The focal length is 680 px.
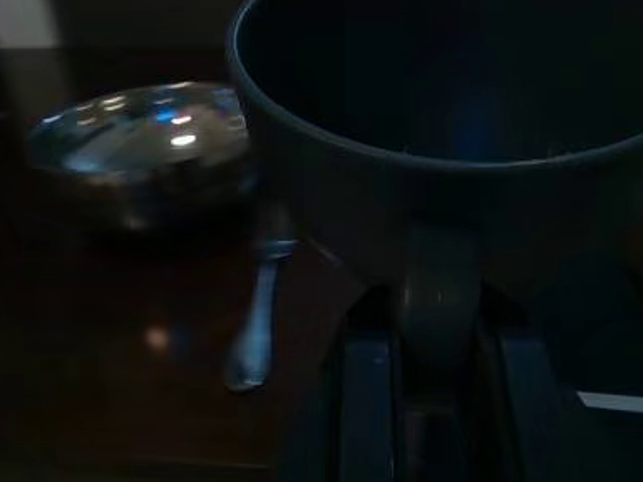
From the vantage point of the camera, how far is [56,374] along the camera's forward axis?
333 mm

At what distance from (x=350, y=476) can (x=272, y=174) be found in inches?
2.55

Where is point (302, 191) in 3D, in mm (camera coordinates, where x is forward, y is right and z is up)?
(112, -3, 8)

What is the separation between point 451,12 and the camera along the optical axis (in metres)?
0.162

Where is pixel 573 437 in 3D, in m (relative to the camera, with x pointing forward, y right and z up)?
(0.073, 0.027, -0.021)

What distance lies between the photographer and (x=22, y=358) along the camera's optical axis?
345mm

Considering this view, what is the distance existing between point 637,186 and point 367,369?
0.054 meters

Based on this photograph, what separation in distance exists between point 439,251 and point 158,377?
0.258 metres

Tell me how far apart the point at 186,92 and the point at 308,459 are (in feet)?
1.557

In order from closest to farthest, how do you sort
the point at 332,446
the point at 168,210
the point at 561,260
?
the point at 332,446 < the point at 561,260 < the point at 168,210

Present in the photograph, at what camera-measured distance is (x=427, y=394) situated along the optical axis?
0.096m

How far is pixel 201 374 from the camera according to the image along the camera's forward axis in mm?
325

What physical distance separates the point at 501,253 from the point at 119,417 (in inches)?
9.63

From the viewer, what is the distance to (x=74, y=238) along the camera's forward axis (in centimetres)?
43.6

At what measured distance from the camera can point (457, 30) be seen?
0.164m

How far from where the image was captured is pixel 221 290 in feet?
1.244

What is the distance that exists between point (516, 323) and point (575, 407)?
0.052 feet

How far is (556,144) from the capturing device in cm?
16.0

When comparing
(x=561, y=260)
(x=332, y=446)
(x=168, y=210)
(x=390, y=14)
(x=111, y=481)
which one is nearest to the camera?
(x=332, y=446)

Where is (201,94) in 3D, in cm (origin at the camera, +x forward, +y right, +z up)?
(51.2, -9.0, 11.1)

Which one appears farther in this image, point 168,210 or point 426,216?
point 168,210

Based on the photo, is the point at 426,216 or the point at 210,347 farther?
the point at 210,347

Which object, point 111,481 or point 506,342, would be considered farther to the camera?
point 111,481
